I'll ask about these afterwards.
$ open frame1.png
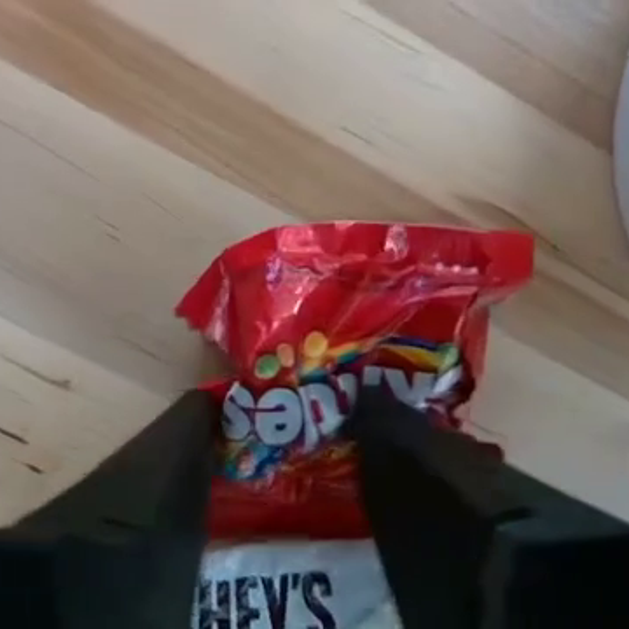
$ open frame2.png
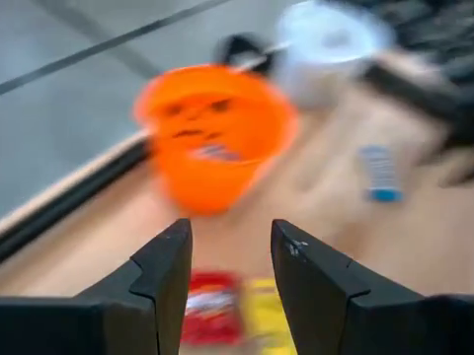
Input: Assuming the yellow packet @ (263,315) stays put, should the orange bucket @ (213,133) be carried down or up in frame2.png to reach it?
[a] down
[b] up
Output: a
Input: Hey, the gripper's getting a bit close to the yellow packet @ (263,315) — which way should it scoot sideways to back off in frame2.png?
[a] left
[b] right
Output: a
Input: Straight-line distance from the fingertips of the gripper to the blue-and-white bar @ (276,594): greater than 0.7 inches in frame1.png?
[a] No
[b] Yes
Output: b
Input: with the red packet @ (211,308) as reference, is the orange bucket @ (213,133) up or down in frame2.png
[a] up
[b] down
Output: a
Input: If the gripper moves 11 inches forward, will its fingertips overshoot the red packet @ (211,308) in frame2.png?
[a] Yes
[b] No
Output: a
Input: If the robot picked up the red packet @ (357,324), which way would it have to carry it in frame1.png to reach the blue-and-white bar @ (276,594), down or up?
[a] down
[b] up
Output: a
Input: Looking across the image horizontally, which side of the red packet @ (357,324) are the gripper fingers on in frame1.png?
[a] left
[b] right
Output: a
